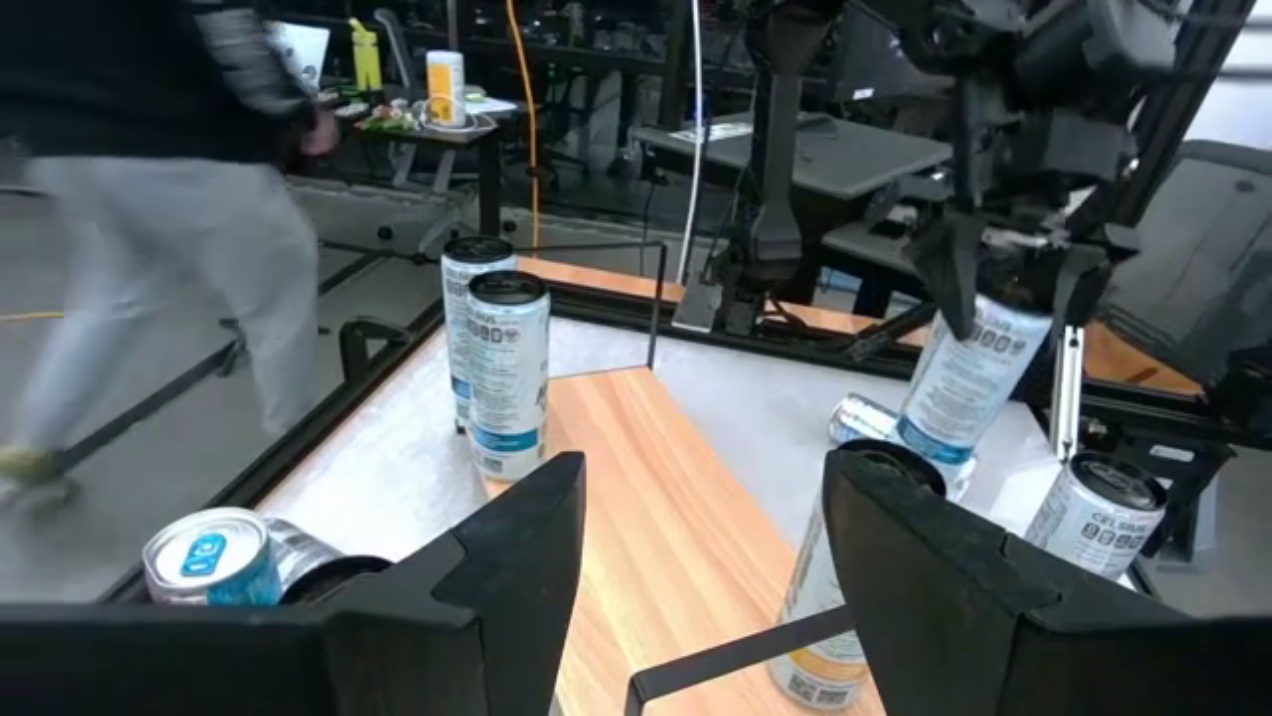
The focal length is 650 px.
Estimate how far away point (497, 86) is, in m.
3.27
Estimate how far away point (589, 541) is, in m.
0.46
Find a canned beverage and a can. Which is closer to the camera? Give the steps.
Canned beverage: pixel (209, 563), depth ≈ 30.0 cm
Can: pixel (509, 301), depth ≈ 42.8 cm
Depths: 30.0 < 42.8
Closer: canned beverage
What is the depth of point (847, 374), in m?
0.79
